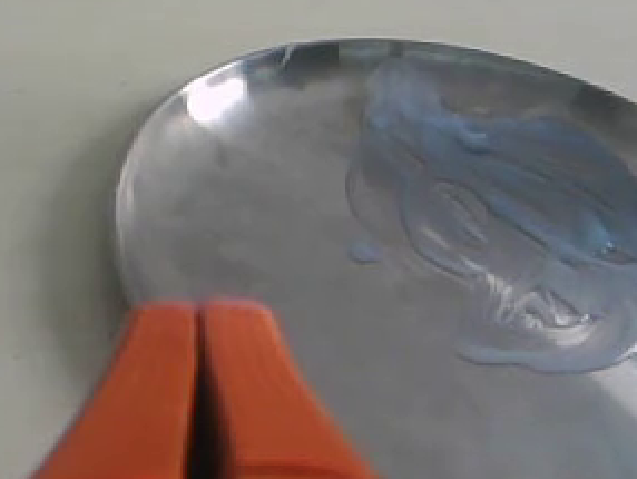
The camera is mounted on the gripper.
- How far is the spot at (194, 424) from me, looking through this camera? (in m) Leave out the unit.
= 0.098
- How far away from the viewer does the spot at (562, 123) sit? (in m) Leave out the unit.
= 0.481
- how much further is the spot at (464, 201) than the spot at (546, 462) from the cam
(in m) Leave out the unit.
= 0.091
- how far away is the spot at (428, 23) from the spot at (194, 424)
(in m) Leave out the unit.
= 0.477
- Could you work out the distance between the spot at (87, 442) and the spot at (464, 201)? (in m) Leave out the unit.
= 0.355
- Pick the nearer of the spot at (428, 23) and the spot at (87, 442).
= spot at (87, 442)
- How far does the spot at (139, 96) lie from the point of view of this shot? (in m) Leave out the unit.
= 0.464
